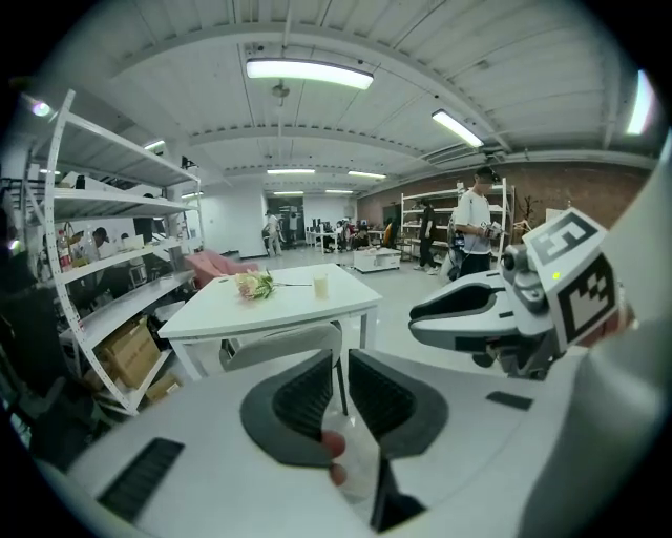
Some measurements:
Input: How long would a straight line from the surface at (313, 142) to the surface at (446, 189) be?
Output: 3.50 m
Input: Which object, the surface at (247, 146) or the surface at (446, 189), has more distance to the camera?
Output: the surface at (446, 189)
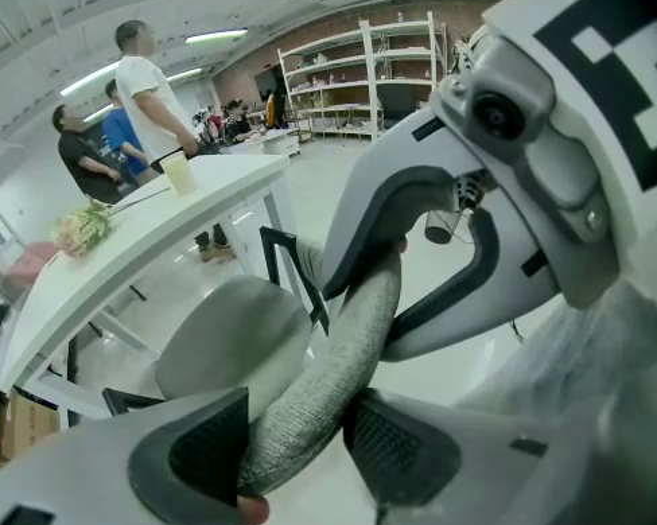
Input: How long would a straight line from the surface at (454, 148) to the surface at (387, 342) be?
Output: 0.10 m
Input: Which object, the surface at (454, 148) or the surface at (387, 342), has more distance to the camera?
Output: the surface at (387, 342)
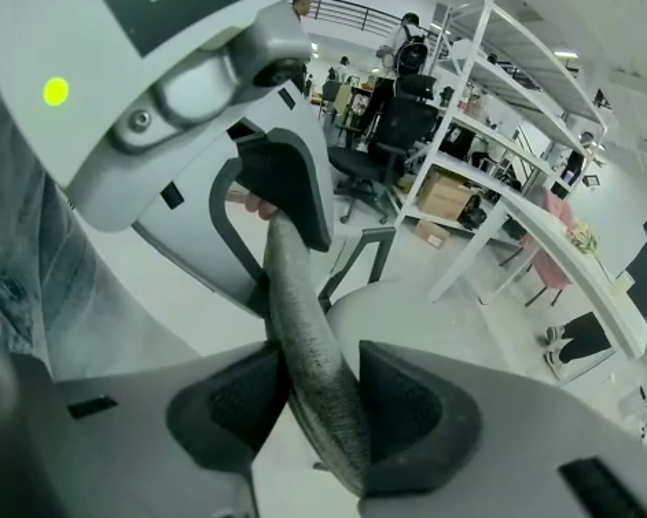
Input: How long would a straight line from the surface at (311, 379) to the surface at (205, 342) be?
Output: 0.95 m
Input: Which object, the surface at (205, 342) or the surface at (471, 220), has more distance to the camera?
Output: the surface at (471, 220)
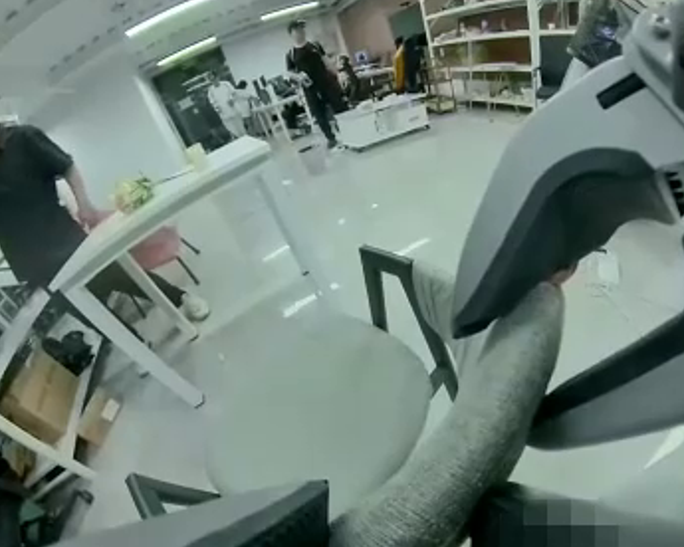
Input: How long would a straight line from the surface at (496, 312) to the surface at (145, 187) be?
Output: 1.14 m
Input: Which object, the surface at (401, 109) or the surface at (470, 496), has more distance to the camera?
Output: the surface at (401, 109)
